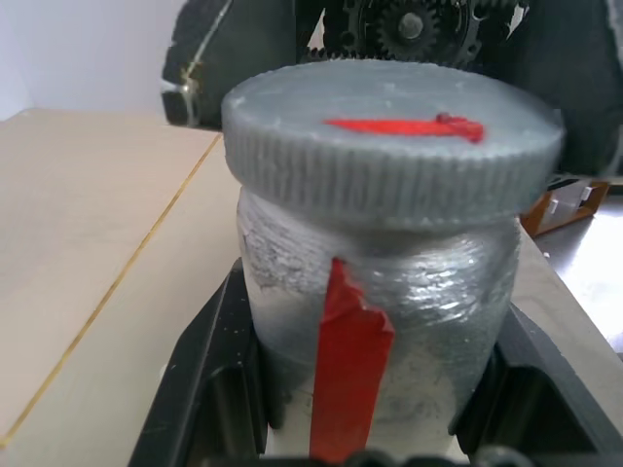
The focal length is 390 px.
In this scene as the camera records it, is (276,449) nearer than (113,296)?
Yes

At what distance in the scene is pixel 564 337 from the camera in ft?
0.878

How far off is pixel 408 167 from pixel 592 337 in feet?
0.972

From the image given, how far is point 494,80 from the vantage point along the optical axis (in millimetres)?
66

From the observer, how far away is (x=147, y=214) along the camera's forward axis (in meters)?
0.396

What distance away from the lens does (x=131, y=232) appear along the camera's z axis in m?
0.372

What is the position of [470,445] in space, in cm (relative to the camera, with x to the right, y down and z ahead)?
(2.8, 3.7, 6.7)

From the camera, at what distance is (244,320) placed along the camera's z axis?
0.213 ft

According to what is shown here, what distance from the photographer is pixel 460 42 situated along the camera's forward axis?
9.2cm

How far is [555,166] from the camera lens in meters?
0.056

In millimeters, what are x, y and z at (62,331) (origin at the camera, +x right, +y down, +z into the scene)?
(-178, 69, 273)

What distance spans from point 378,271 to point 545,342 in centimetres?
3.5

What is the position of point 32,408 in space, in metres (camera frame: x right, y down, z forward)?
(-0.166, 0.103, 0.227)

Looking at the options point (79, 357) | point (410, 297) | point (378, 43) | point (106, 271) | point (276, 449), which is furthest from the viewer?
point (106, 271)

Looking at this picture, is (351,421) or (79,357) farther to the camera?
(79,357)

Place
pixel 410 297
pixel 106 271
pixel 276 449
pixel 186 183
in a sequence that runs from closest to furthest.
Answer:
1. pixel 410 297
2. pixel 276 449
3. pixel 106 271
4. pixel 186 183

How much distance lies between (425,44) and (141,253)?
31.6 cm

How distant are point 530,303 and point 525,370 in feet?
0.900

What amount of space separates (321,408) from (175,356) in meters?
0.024

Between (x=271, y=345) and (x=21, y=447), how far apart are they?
0.769 ft

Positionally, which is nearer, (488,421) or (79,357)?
(488,421)

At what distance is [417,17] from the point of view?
9.5 centimetres

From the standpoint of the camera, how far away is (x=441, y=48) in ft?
0.312
